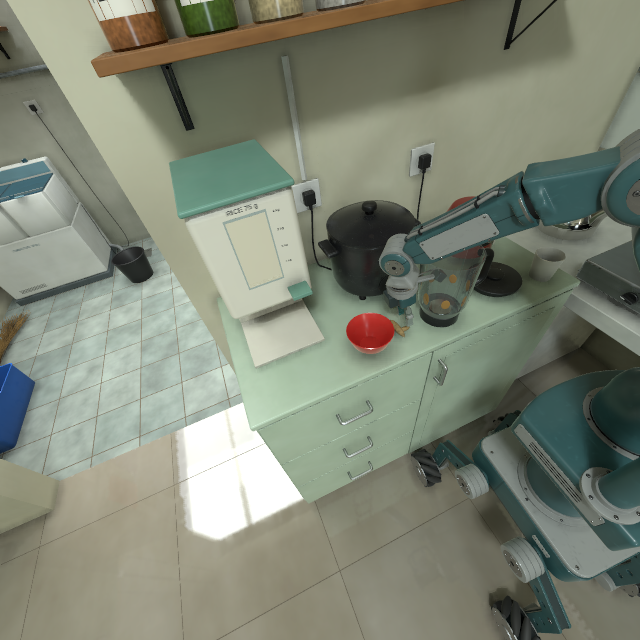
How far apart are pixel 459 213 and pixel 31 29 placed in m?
0.79

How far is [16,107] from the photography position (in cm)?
223.4

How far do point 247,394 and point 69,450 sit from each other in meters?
1.58

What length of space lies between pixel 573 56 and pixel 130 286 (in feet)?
9.87

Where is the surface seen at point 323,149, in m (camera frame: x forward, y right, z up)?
(0.837, 0.010, 0.474)

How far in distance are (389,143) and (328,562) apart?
151.3cm

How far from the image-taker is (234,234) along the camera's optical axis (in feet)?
1.80

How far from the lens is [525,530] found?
0.88 meters

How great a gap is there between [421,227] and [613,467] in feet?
1.89

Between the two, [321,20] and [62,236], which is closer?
[321,20]

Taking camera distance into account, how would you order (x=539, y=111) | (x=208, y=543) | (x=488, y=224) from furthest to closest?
(x=208, y=543) → (x=539, y=111) → (x=488, y=224)

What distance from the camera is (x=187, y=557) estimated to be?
49.16 inches

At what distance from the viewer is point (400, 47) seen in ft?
2.46

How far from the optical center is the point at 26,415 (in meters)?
1.84

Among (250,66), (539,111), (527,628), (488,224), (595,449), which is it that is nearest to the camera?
(488,224)

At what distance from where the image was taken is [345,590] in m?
1.12

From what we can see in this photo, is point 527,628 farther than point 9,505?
No

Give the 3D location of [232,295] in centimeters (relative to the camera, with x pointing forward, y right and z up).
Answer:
(63.7, -18.5, 5.2)

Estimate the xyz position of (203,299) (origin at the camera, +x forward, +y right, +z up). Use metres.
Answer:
(1.002, -0.388, 0.068)

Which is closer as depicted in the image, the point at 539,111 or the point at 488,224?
the point at 488,224

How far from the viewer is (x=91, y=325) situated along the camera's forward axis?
2330 millimetres

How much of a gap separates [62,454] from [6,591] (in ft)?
1.84

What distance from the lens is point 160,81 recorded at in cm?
62.2
